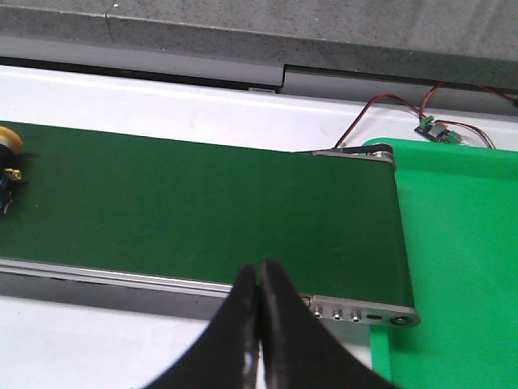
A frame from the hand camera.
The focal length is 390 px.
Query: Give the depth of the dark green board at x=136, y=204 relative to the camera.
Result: 13.4 inches
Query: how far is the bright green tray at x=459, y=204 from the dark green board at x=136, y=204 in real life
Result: 13.3 inches
